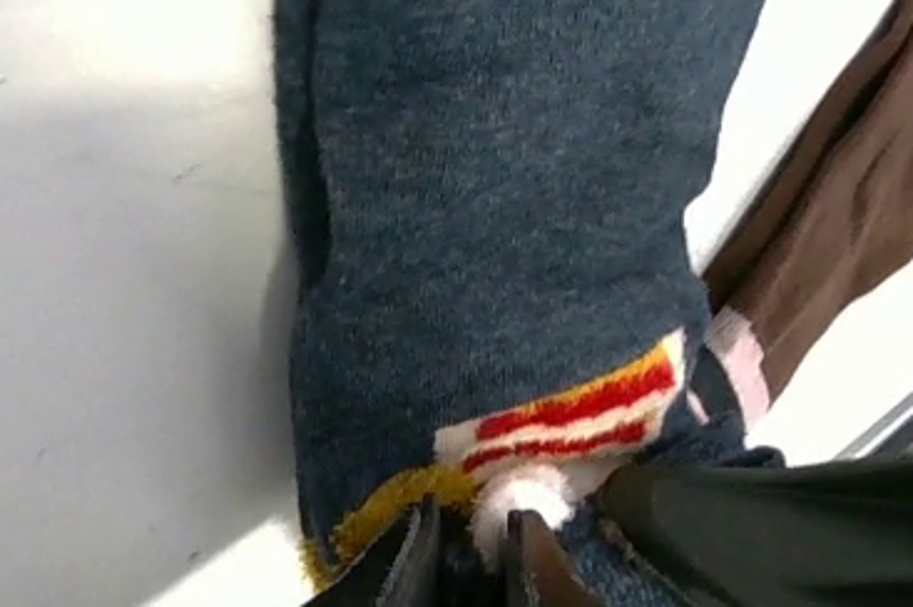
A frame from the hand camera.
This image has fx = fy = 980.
how far from the brown sock are the gripper tips right now
[A] 16.4 cm [B] 7.6 cm [C] 3.5 cm
A
